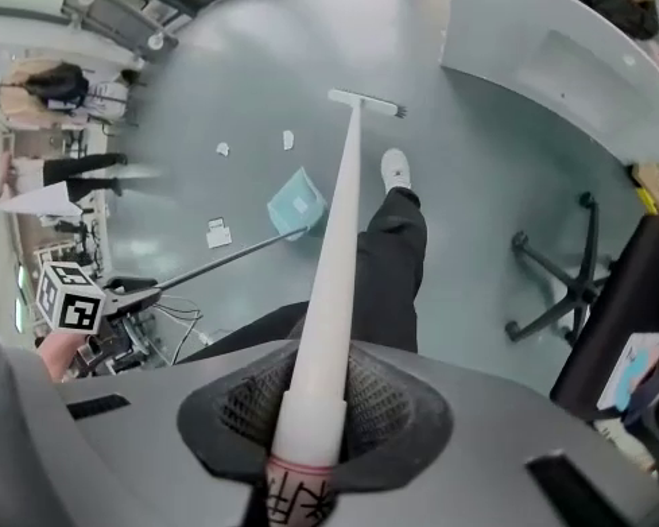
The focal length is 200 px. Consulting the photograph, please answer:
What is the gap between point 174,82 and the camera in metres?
0.972

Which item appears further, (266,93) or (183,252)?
(183,252)

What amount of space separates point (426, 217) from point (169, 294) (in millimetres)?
2044

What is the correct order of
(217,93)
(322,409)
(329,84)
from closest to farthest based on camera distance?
(322,409)
(329,84)
(217,93)

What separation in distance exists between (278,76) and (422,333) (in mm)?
1477

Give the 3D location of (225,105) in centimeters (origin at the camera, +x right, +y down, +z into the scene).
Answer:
(-61.0, -92.6, 90.0)

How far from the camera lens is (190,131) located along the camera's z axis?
3.372 ft

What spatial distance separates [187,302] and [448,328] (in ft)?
5.845

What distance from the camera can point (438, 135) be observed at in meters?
0.674

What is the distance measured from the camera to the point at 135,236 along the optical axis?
5.108ft

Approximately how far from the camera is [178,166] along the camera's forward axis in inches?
44.53

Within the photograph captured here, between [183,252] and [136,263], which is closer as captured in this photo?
[183,252]

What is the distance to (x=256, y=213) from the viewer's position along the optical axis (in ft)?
3.345

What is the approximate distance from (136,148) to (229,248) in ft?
5.258

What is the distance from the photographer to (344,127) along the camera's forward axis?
77.1 cm

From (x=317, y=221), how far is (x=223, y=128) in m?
0.857

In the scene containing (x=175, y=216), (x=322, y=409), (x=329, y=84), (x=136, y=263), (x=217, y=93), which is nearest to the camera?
(x=322, y=409)

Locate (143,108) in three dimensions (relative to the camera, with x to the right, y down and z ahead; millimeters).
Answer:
(-1767, -1429, 1139)

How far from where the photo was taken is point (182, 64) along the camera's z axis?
2.977 feet

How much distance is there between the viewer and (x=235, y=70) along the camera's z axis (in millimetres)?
819

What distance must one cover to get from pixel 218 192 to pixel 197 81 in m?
0.883

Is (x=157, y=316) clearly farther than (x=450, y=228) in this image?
Yes

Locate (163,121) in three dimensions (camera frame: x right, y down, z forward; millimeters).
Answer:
(-1336, -1112, 1095)
